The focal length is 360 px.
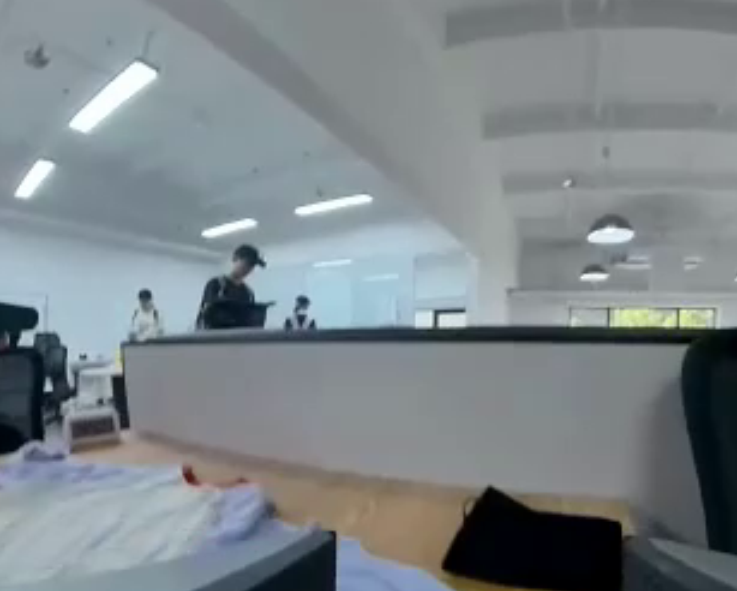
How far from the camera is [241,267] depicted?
9.700ft

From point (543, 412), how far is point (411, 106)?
2.664 m

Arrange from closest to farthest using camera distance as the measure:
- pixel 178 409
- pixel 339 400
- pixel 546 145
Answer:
pixel 339 400 → pixel 178 409 → pixel 546 145

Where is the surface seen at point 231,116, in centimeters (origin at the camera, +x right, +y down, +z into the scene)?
(-169.6, -214.6, 438.9)

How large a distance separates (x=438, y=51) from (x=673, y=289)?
5136mm

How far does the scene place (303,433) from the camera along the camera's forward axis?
664 millimetres

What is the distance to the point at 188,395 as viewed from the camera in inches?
33.27

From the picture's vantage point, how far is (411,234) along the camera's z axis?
5818 millimetres

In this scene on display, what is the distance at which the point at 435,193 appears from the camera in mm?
3074

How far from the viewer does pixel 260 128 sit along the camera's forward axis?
15.272ft

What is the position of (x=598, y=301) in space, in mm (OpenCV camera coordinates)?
(3915, -17, 5457)

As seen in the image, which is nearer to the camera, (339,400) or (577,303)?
(339,400)

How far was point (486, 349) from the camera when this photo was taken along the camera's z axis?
1.683ft

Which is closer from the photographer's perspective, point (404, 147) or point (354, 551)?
point (354, 551)

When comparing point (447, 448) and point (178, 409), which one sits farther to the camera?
point (178, 409)

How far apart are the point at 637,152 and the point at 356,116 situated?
399.7cm

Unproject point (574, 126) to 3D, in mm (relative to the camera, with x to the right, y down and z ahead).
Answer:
(2249, -2080, 3691)

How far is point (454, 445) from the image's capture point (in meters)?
0.519

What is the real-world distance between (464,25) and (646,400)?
363.5 centimetres

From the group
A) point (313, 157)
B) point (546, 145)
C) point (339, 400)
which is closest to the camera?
point (339, 400)

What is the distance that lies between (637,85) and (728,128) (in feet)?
4.126

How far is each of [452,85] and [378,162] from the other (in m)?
1.812

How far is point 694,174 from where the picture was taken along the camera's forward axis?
374.7 cm
